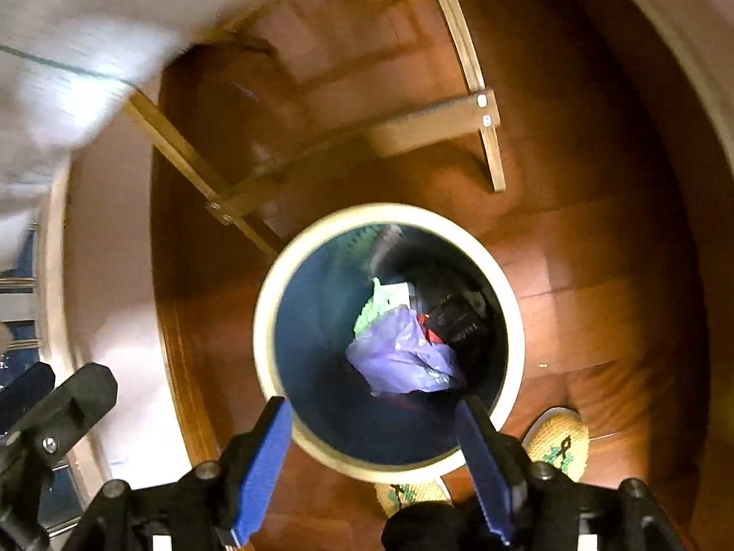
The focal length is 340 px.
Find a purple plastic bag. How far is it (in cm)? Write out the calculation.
Position in the image: (392, 354)
Endpoints: (375, 320), (426, 391)
Span in the image = sqrt((426 - 375)^2 + (391 - 320)^2) = 87 px
True span: about 11.2 cm
Depth = focal length * true span / span in the image = 340 * 11.2 / 87 = 43.8 cm
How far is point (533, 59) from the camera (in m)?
0.438
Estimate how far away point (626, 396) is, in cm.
41.2
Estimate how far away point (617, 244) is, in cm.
41.3
